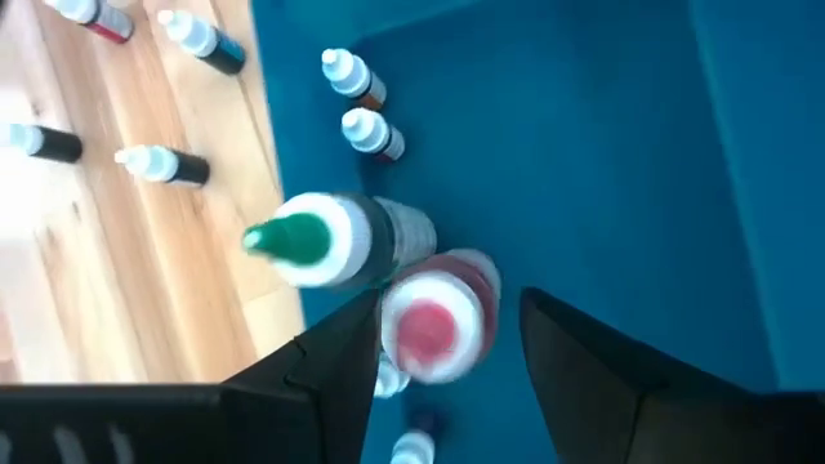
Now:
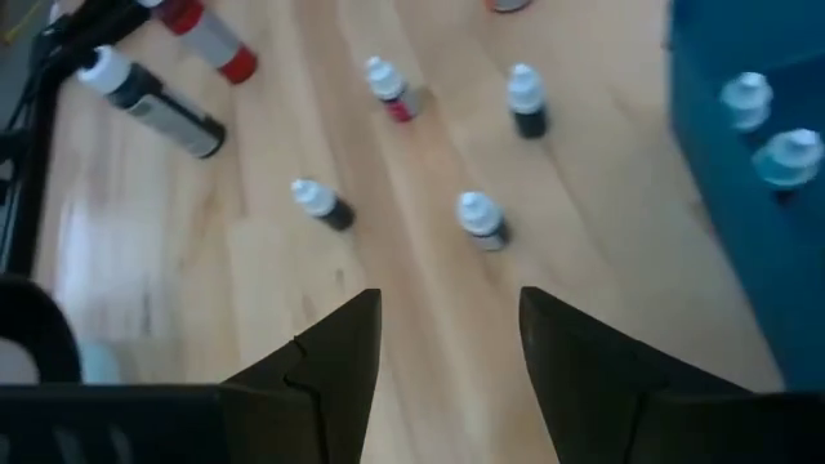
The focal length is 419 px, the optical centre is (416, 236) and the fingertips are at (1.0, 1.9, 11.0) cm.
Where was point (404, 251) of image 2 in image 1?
[127, 186]
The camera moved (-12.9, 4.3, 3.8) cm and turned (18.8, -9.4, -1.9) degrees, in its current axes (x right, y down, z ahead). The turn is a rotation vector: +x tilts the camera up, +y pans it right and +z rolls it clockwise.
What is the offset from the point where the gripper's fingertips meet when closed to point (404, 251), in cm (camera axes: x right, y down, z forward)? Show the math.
Match in image 1: (127, 186)
Lens distortion: small
Without the rotation = (127, 186) rotated by (-18.8, 9.4, 1.9) degrees = (216, 316)
Parallax in x = 216 - 404 = -188 px
Pixels from centre = 216 - 416 = -200 px
Depth = (focal length * move right - pixels from centre * move ahead) / parallax = (419 * (-12.9) - (-200) * 3.8) / (-188) = (-5405.1 - (-760)) / (-188) = -4645.1 / (-188) = 24.7 cm
Right of the camera = (x - centre x) * depth / focal length = (404 - 416) * 24.7 / 419 = -0.7 cm
Down from the camera = (y - centre y) * depth / focal length = (251 - 236) * 24.7 / 419 = 0.9 cm
Offset = (right, down, depth) - fingertips = (-0.7, 0.9, 24.7) - (1.0, 1.9, 11.0) = (-1.7, -1.0, 13.7) cm
If I closed now, would that point be between the fingertips? no
